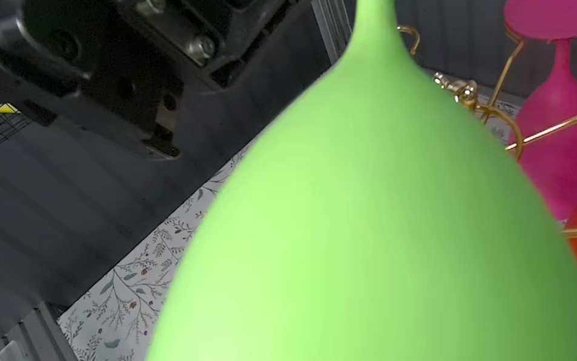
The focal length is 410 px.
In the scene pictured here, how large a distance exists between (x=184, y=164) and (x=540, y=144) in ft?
2.168

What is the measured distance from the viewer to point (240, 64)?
16.3 centimetres

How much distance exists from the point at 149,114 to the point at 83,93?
2.3 centimetres

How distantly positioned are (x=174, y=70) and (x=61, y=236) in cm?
67.8

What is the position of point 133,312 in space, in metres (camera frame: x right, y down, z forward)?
(-0.232, 0.193, 0.662)

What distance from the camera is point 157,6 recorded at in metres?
0.144

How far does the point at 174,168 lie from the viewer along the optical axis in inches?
32.51

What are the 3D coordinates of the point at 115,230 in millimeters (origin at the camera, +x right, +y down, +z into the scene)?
(-300, 89, 800)

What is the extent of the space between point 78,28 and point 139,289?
24.08 inches

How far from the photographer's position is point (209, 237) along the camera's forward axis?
0.217ft

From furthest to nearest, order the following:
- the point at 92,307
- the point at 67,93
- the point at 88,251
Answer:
1. the point at 88,251
2. the point at 92,307
3. the point at 67,93

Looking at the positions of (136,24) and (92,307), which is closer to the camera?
(136,24)

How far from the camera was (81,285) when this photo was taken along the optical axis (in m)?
0.796

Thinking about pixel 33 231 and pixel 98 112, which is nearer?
pixel 98 112

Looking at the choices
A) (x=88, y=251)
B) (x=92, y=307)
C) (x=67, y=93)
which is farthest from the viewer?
(x=88, y=251)

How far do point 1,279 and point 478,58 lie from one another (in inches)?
33.06

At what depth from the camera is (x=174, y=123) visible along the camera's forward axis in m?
0.172

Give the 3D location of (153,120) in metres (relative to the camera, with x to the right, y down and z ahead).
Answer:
(-0.046, -0.019, 0.164)

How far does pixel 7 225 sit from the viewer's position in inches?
27.54

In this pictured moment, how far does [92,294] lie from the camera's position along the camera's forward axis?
725 millimetres

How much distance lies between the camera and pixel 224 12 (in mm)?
159

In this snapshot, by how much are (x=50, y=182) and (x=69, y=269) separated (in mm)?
152

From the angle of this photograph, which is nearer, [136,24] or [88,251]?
[136,24]
